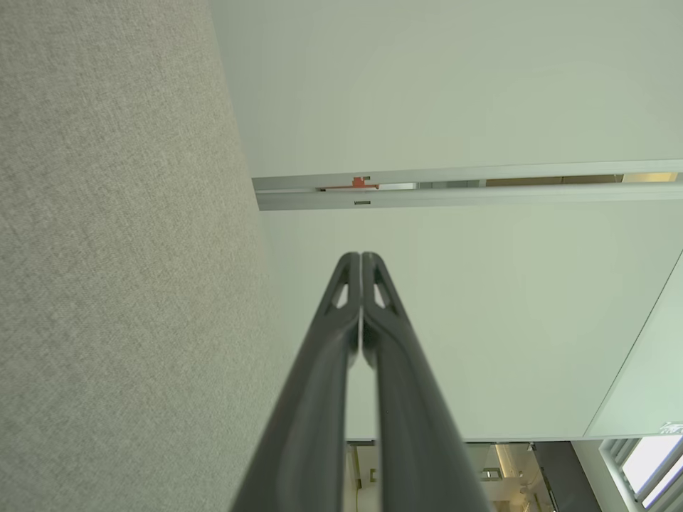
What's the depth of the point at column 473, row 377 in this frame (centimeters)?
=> 103.4 centimeters
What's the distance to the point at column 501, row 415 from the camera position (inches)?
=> 44.3 inches
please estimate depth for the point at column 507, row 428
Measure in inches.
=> 45.2 inches
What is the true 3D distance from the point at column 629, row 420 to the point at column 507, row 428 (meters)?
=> 0.411 meters
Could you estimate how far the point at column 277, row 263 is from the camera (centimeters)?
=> 86.0 centimeters
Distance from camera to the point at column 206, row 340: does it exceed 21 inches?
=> No
